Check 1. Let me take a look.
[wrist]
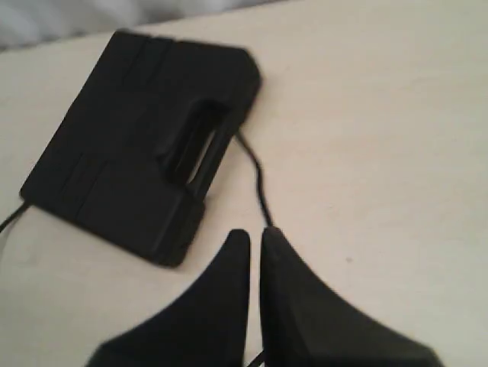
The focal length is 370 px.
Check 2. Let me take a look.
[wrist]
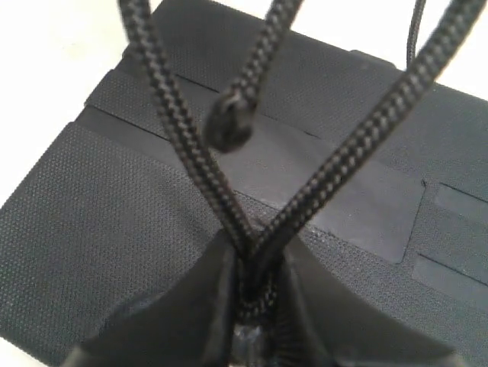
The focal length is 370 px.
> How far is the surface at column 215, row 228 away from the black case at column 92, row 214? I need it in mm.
56 mm
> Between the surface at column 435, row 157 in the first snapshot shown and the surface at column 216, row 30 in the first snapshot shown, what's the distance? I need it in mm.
351 mm
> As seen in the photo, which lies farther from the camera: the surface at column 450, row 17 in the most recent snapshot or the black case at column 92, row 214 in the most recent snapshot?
the black case at column 92, row 214 in the most recent snapshot
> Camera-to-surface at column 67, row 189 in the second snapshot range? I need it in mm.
176 mm
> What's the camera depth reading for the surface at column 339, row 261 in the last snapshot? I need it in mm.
166 mm
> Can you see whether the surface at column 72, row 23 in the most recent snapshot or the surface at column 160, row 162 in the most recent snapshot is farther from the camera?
the surface at column 72, row 23 in the most recent snapshot
